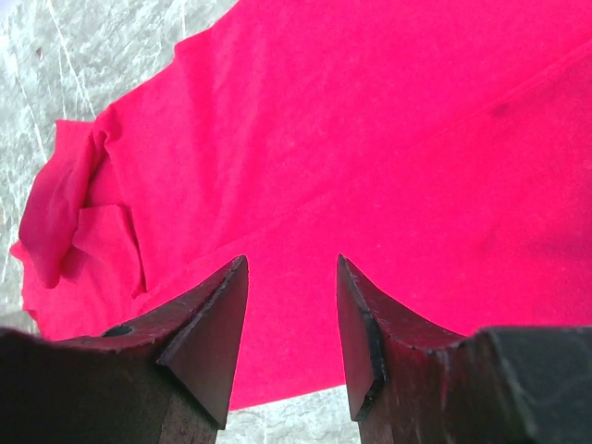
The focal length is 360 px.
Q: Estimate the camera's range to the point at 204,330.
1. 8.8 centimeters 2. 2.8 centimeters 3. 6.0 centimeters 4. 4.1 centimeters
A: 1. 8.8 centimeters
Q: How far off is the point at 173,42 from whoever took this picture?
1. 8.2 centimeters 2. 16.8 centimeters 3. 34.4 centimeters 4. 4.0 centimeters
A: 3. 34.4 centimeters
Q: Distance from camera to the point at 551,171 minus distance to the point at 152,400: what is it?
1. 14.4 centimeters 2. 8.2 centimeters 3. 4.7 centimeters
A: 1. 14.4 centimeters
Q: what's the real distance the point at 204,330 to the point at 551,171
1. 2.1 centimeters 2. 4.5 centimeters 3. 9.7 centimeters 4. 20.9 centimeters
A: 4. 20.9 centimeters
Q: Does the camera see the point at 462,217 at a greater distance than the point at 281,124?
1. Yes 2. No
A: 2. No
